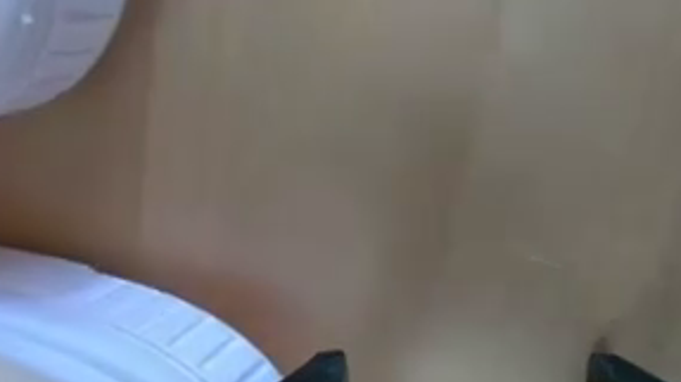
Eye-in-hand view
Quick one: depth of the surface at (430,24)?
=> Approximately 9.4 cm.
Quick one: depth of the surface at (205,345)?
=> Approximately 10.7 cm.
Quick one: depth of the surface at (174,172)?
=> Approximately 11.1 cm.
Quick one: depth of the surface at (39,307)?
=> Approximately 10.8 cm.
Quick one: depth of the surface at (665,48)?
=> Approximately 9.1 cm.
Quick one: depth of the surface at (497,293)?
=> Approximately 10.0 cm.
